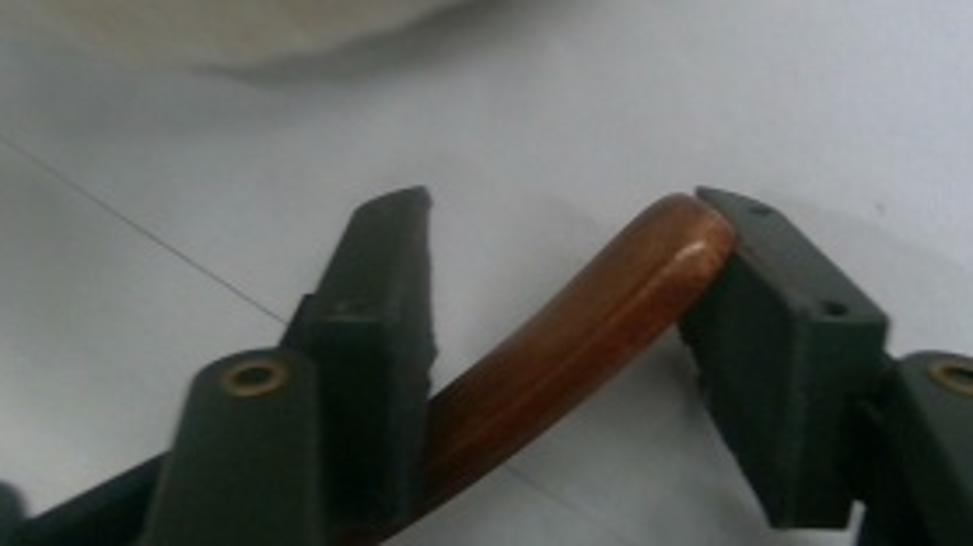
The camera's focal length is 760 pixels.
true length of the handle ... 43 millimeters
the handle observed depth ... 82 millimeters
